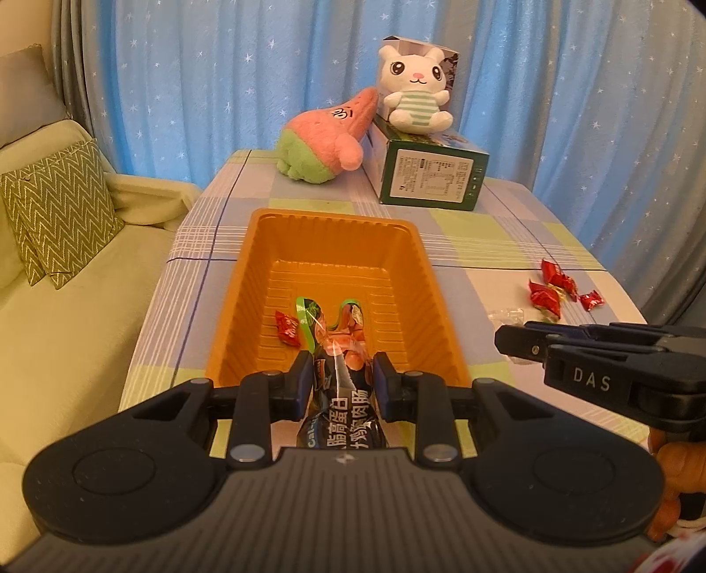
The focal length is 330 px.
How do the dark sausage snack packet located at (342, 396) and the orange tray located at (441, 317) compare, which is closer to the camera?
The dark sausage snack packet.

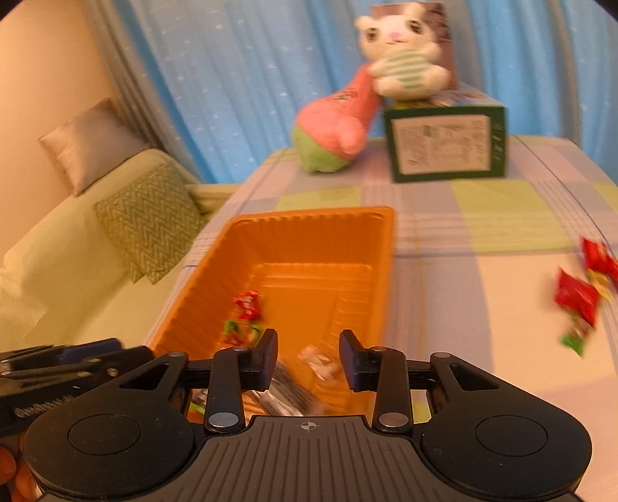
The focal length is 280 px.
How do point (202, 45) and point (171, 100) compare, which is closer to the camera?
Point (202, 45).

